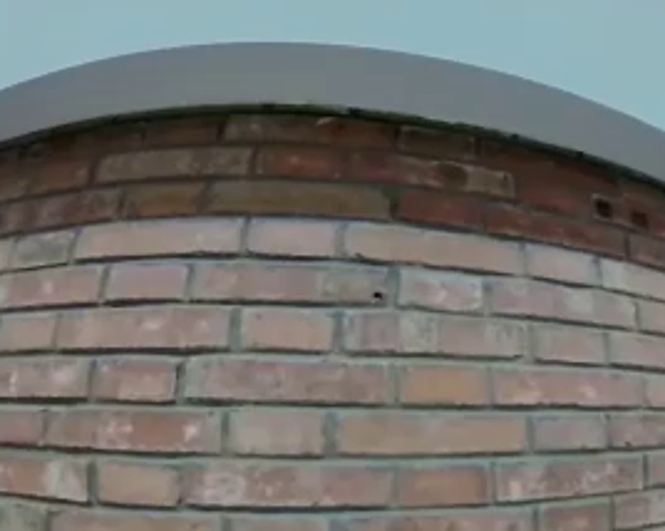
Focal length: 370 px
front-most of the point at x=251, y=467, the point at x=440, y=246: The point at x=251, y=467
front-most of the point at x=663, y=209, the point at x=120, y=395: The point at x=120, y=395
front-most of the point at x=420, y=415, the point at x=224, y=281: The point at x=420, y=415
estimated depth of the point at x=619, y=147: 45.6 cm
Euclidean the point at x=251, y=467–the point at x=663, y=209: 73.7 cm
